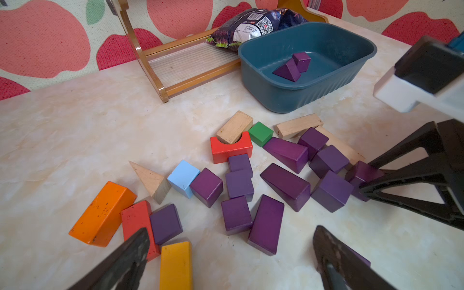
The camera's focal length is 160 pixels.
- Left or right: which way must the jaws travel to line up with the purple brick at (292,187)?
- Right.
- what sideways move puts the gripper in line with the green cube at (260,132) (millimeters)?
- About 49 millimeters right.
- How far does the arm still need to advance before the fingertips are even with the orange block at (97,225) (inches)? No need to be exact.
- 2 inches more.
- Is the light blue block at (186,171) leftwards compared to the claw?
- yes
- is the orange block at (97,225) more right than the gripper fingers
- no
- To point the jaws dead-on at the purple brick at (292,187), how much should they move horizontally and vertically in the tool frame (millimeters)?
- To line the gripper up with the purple brick at (292,187) in its own frame, it should move 78 millimeters right and 50 millimeters down.
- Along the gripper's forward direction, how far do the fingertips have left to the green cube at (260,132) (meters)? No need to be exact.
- It's 0.17 meters.
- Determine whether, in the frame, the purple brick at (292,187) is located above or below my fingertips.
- In the frame, the purple brick at (292,187) is above the fingertips.
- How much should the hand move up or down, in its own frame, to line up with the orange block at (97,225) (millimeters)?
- The up/down offset of the orange block at (97,225) from the tool axis, in the tool frame, is 64 millimeters down.
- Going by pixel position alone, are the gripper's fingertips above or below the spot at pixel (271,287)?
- The gripper's fingertips appear above the spot at pixel (271,287) in the image.
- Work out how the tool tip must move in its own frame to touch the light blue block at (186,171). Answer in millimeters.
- It's 54 millimeters left, 36 millimeters down and 104 millimeters forward in the gripper's frame.
